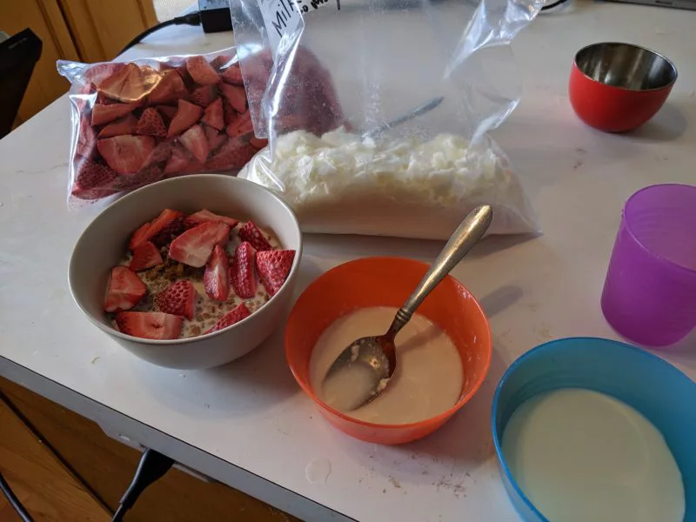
(1) Along the viewing direction, how far away is the orange plastic bowl at (386, 292)?
(a) 373.5 cm (b) 199.4 cm (c) 56.8 cm (d) 106.4 cm
Solution: c
(2) Depth of the plastic bag of sliced strawberry at (155, 121) from the viewer?
(a) 135.0 cm (b) 65.2 cm (c) 279.5 cm
Solution: b
(3) Range to the metal spoon?
(a) 106.0 cm (b) 52.9 cm (c) 74.9 cm
Solution: b
